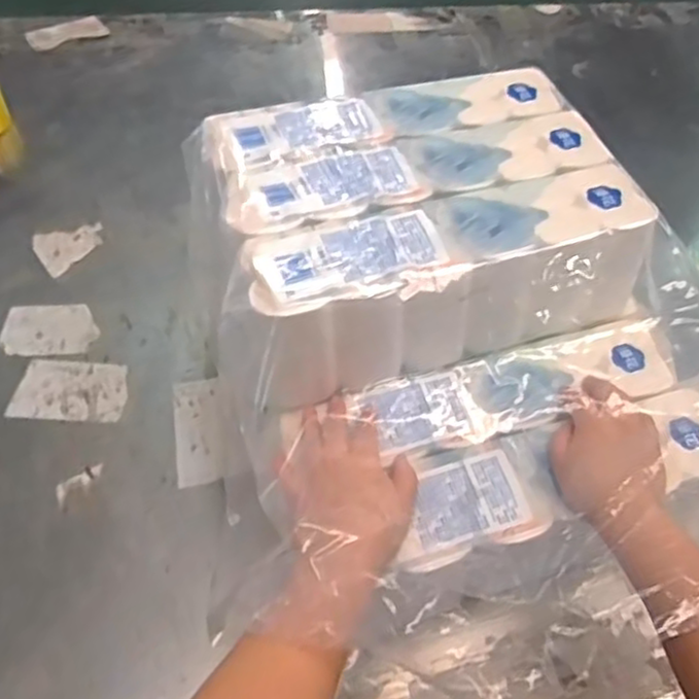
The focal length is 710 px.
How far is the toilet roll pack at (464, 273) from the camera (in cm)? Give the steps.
Endpoints: (220, 334), (654, 236)
Physical span ≈ 41.5 cm
Span in pixels = √((654 − 220)² + (334 − 236)²) = 445 px
Distance = focal length × physical span ÷ span in pixels = 710 × 41.5 ÷ 445 = 66.2 cm
